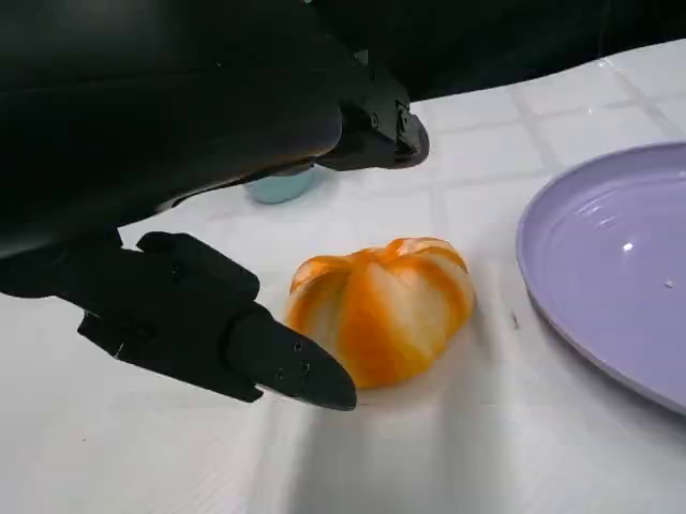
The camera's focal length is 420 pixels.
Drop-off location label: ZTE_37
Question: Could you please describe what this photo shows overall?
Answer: A dark robotic gripper reaches in from the left over a light work surface. Near its fingers sits a rounded item that looks like a bread roll, with a shallow round plate at the right edge. Part of a small rounded object is visible behind the gripper.

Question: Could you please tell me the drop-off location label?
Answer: It is ZTE_37.

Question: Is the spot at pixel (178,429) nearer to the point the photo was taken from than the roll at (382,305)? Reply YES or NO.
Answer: NO.

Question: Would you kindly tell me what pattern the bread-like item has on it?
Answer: It has alternating darker and paler bands running down from its top.

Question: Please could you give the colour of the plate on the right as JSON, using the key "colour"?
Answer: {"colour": "purple"}

